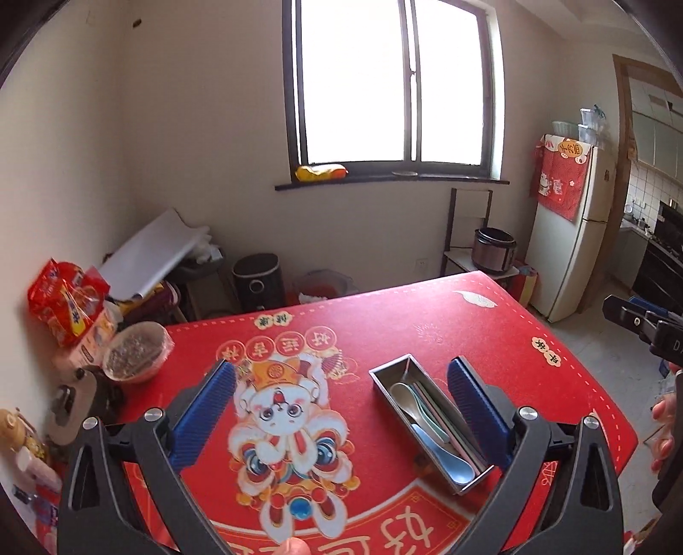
Camera-to-red printed mat seen at 427,308 range?
(A) 367 millimeters (B) 684 millimeters
B
Is pixel 229,240 or is the narrow steel tray seen at 428,421 the farther one from the camera?
(A) pixel 229,240 (B) the narrow steel tray seen at 428,421
A
Say the depth of pixel 494,308.
(A) 659 millimeters (B) 1261 millimeters
A
Find the distance between pixel 117,228 and the camera.
(A) 1387 millimeters (B) 849 millimeters (C) 520 millimeters
B
Is pixel 246,462 at less than 800 millimeters from the camera?
(A) No (B) Yes
B
Note to self: check how much farther pixel 394,278 is from the camera than pixel 323,178.
(A) 270 millimeters (B) 440 millimeters
B
Judging from the image, how far is the red printed mat seen at 427,308 from the narrow steel tray seen at 428,421?
(A) 694 millimeters (B) 179 millimeters (C) 352 millimeters (D) 1366 millimeters
C
Please tell me the depth of pixel 457,181 as seen from the camera.
(A) 1412 millimeters (B) 2164 millimeters
A
